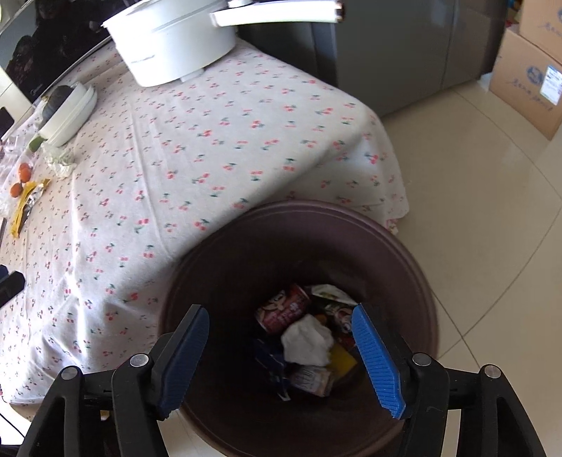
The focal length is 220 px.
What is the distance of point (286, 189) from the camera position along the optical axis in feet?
0.827

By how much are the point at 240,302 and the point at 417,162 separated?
52.7cm

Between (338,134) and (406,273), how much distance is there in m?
0.156

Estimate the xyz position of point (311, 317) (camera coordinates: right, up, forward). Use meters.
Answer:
(0.051, -0.135, 0.394)

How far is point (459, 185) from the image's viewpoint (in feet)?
1.633

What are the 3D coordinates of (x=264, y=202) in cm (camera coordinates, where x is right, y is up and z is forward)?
(-1.6, 3.4, 24.8)

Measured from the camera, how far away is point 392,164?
321 mm

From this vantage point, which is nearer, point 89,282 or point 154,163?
point 89,282

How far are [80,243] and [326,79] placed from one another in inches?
21.11

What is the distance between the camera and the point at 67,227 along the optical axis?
0.921 ft

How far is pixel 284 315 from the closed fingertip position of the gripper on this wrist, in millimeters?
279

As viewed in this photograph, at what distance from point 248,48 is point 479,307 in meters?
0.716

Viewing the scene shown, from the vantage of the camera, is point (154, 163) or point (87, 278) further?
point (154, 163)

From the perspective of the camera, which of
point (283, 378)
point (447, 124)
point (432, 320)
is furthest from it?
point (447, 124)

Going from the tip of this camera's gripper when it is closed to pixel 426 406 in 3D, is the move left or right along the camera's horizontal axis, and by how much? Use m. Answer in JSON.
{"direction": "right", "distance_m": 0.040}

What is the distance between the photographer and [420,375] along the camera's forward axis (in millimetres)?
61

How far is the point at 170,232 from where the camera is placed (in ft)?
0.726

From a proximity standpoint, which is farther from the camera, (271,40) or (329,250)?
(271,40)

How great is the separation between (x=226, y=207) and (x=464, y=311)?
1.604 ft

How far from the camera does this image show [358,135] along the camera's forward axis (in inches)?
9.78

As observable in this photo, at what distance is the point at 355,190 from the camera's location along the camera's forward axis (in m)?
0.302

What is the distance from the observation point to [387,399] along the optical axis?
6.3 cm

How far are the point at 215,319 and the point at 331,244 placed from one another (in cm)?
18.2

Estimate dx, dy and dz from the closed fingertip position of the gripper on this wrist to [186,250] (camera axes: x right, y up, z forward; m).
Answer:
(-0.091, 0.023, 0.096)

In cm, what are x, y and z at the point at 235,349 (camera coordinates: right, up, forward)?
(-6.9, -17.6, 35.5)

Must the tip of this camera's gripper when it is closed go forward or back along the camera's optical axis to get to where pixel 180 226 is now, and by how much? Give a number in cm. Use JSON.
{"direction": "forward", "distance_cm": 9.3}

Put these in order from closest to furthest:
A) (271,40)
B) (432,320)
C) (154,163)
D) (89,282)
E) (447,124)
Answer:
(432,320), (89,282), (154,163), (271,40), (447,124)
